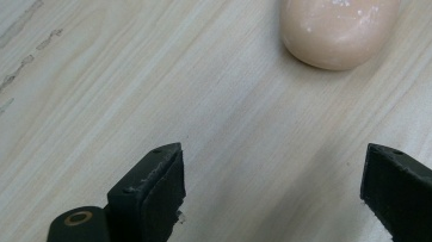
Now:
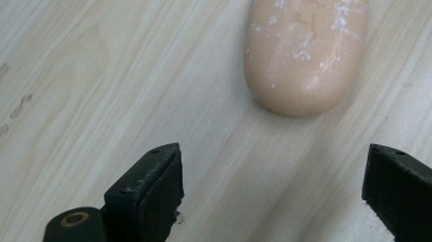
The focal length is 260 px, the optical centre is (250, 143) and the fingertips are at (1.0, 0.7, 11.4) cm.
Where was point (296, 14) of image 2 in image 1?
out of view
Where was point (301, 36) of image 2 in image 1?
out of view
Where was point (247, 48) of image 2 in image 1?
out of view
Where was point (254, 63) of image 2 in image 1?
[292, 7]
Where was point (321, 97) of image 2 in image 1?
[356, 44]
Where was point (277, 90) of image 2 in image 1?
[312, 33]
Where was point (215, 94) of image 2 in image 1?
[245, 45]
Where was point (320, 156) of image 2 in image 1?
[345, 113]
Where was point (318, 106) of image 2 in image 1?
[351, 54]
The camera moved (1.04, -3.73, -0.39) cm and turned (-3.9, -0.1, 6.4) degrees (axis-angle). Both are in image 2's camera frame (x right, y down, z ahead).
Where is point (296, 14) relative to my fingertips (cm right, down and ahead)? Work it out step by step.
Same point in image 1: out of view, so can't triangulate
Depth ≈ 11.9 cm
Right of the camera = (x − centre x) × depth / focal length = (296 − 250) × 11.9 / 260 = 2.1 cm
Down from the camera = (y − centre y) × depth / focal length = (14 − 143) × 11.9 / 260 = -5.9 cm
From the fingertips = (right, down, depth) − fingertips = (2.1, -5.9, 11.9) − (1.0, 0.7, 11.4) = (1.1, -6.6, 0.5) cm
Between the fingers? no
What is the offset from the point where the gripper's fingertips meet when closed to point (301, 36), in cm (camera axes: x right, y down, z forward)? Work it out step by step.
Same point in image 1: out of view, so can't triangulate
Depth ≈ 11.8 cm
Right of the camera = (x − centre x) × depth / focal length = (301 − 250) × 11.8 / 260 = 2.3 cm
Down from the camera = (y − centre y) × depth / focal length = (36 − 143) × 11.8 / 260 = -4.9 cm
From the fingertips = (right, down, depth) − fingertips = (2.3, -4.9, 11.8) − (1.0, 0.7, 11.4) = (1.3, -5.6, 0.4) cm
Between the fingers? no
